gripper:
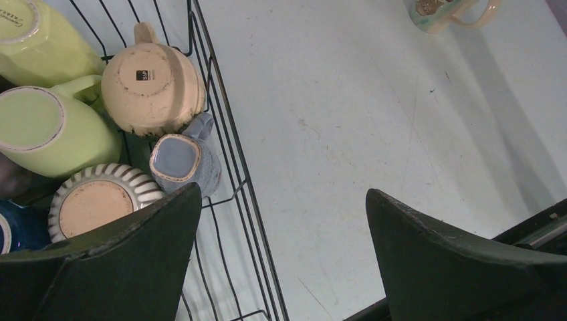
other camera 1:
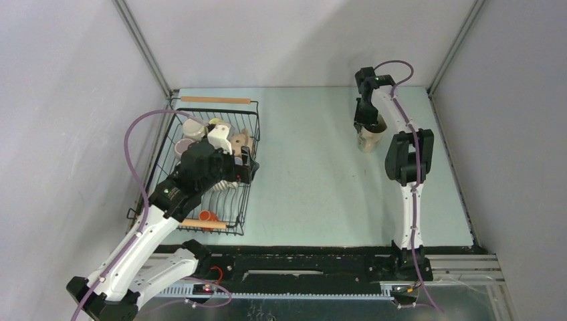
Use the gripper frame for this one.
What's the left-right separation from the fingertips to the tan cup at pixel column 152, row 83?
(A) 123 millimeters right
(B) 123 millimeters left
B

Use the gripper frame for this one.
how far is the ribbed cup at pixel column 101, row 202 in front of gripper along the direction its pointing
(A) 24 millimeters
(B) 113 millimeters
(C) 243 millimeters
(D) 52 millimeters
D

